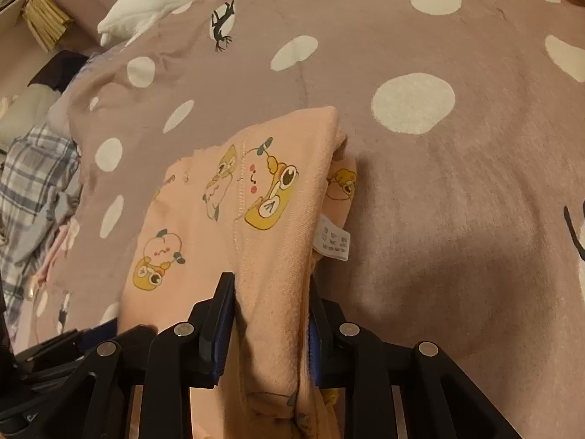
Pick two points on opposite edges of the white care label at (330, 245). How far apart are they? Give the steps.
Physical span ≈ 1.5 cm
Edges: (328, 257), (336, 225)
Span in the image = √((336 - 328)² + (257 - 225)²) = 33 px
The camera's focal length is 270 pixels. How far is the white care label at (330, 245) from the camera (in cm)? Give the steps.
Distance = focal length × physical span / span in the image = 270 × 1.5 / 33 = 12.3 cm
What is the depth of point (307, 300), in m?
0.090
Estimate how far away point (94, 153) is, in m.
0.458
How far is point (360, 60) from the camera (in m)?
0.216
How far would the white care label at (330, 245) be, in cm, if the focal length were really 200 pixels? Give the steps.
Distance = focal length × physical span / span in the image = 200 × 1.5 / 33 = 9.1 cm
